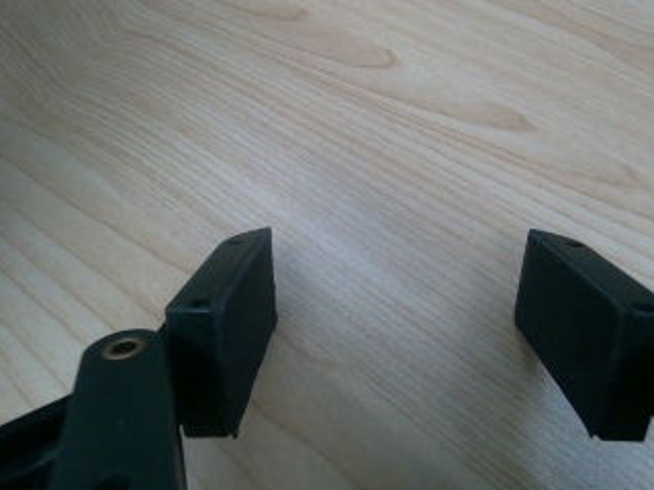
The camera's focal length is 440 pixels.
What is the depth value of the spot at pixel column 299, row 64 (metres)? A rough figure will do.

Approx. 0.15 m

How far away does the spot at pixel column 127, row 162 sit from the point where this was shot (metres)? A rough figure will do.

Approx. 0.14 m

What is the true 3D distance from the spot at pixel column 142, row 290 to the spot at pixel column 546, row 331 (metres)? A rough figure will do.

Approx. 0.09 m

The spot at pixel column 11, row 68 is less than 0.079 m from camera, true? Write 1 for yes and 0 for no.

0

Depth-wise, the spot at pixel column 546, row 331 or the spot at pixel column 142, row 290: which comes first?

The spot at pixel column 546, row 331

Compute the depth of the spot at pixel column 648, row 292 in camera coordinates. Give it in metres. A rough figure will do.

Approx. 0.07 m

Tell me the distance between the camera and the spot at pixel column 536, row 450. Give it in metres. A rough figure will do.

Approx. 0.09 m

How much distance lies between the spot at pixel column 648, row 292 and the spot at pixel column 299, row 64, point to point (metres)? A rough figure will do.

Approx. 0.13 m

